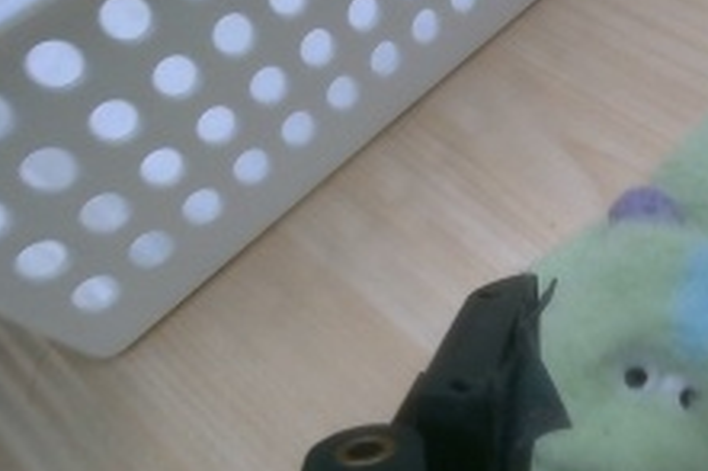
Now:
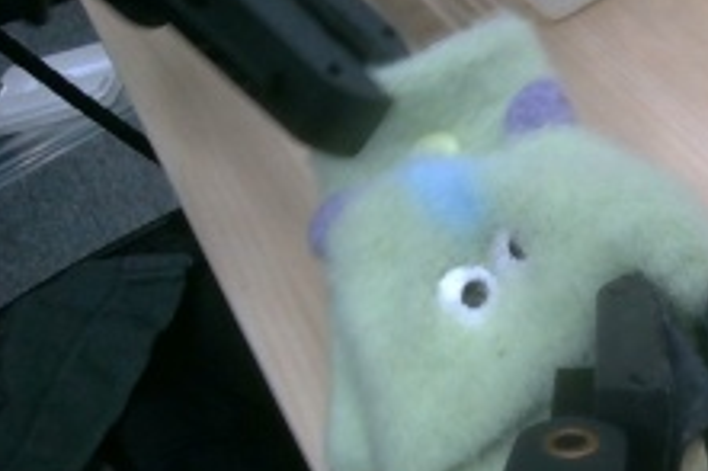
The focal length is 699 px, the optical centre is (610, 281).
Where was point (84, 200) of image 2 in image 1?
out of view
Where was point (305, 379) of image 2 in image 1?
out of view
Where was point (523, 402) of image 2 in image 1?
moved
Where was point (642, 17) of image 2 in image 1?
[236, 327]
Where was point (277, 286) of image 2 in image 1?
out of view
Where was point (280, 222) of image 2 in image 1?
out of view
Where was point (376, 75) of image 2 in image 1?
moved
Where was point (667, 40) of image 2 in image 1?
[270, 362]
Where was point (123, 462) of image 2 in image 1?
out of view
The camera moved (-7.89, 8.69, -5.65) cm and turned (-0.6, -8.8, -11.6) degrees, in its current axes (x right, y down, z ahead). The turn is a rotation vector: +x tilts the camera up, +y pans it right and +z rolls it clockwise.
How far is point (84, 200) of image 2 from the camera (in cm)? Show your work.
Match in image 1: out of view, so can't triangulate
Estimated depth ≈ 110.1 cm
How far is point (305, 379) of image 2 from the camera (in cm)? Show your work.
Match in image 1: out of view, so can't triangulate
Estimated depth ≈ 19.0 cm
